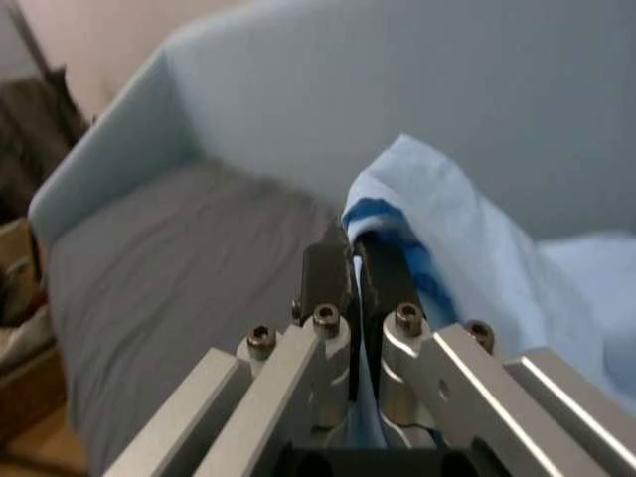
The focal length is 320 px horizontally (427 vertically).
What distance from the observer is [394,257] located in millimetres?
124

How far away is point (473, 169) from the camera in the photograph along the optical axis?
522 mm

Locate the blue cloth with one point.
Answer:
(417, 229)
